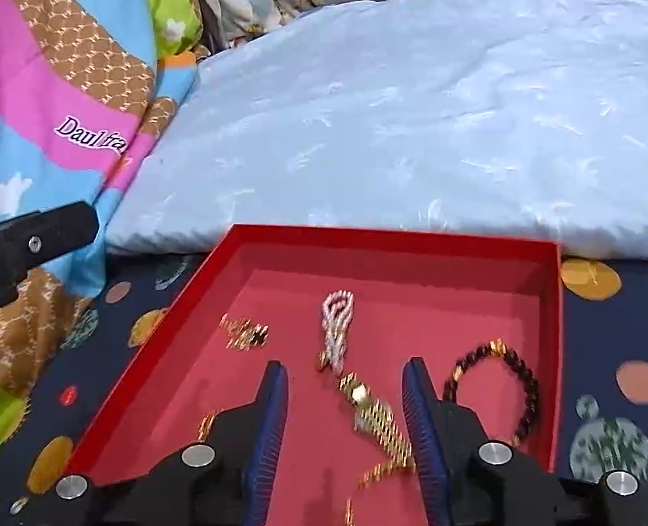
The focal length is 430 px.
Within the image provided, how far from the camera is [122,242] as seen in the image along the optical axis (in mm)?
402

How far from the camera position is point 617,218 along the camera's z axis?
0.26 m

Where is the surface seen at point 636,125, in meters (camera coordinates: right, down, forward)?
(0.319, -0.144, 0.340)

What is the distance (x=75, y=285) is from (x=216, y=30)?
77.7 centimetres

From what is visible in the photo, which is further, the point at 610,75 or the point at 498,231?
the point at 610,75

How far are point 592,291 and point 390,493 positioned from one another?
190 millimetres

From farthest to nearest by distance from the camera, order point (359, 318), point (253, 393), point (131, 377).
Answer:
1. point (359, 318)
2. point (253, 393)
3. point (131, 377)

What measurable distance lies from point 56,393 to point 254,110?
0.41m

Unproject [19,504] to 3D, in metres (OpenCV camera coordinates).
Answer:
(-0.237, 0.182, 0.228)

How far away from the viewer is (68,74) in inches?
19.97

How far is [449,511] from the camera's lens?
0.07 m

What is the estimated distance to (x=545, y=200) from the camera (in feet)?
0.93

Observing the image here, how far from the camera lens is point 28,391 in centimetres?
32.5

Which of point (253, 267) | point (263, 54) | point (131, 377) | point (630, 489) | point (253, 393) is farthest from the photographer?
point (263, 54)

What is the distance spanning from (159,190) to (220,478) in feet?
1.35

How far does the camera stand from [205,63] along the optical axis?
0.79 meters

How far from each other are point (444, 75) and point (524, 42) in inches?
7.96

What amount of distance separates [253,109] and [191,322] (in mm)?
346

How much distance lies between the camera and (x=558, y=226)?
0.876ft

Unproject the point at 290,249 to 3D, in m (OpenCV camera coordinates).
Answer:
(-0.026, -0.010, 0.326)

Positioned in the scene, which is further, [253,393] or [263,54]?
[263,54]

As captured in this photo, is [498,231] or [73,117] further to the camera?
[73,117]

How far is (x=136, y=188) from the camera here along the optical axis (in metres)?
0.46
